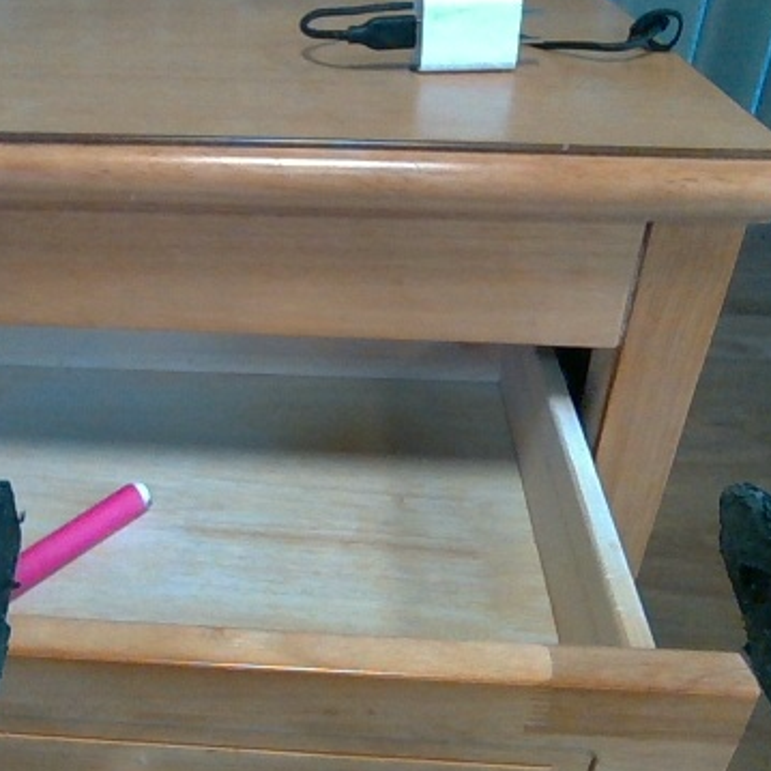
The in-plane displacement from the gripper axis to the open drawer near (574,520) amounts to 112 millimeters to the right and 183 millimeters down.
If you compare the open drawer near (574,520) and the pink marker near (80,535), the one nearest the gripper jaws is the open drawer.
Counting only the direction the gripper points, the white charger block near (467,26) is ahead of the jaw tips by 337 millimeters.
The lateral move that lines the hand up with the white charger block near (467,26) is 76 millimeters to the right.
